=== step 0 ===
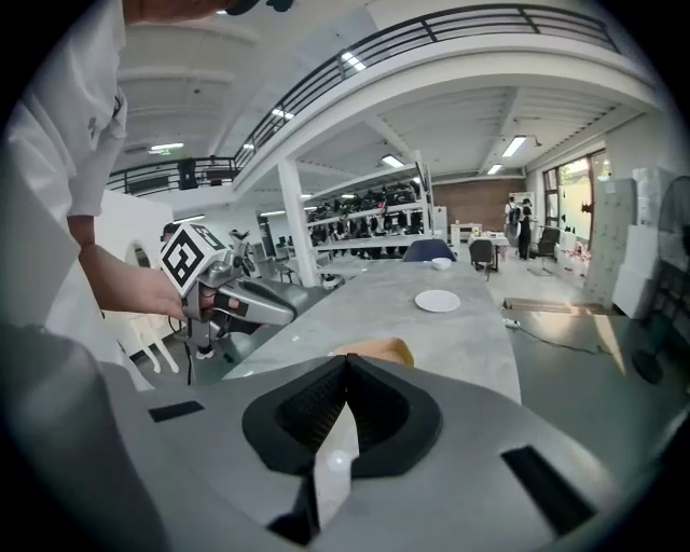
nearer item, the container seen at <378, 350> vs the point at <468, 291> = the container seen at <378, 350>
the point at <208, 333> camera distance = 0.2 metres
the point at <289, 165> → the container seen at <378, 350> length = 3.2 metres
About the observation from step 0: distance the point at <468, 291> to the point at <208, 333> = 0.8 metres
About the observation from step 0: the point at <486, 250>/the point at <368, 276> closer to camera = the point at <368, 276>
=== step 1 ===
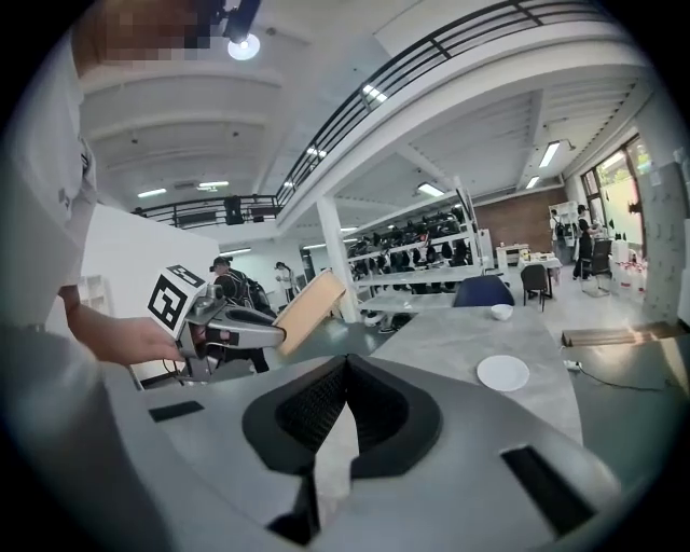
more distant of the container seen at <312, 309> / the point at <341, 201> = the point at <341, 201>
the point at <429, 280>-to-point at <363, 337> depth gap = 0.5 metres
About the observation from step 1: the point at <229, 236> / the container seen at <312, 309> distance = 5.1 metres
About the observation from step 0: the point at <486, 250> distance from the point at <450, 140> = 2.5 metres
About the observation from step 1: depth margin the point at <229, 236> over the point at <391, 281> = 1.7 metres
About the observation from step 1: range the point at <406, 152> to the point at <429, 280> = 1.9 metres
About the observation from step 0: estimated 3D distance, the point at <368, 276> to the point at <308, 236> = 2.2 metres
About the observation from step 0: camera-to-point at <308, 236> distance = 2.9 metres
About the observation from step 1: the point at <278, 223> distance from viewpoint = 4.6 metres
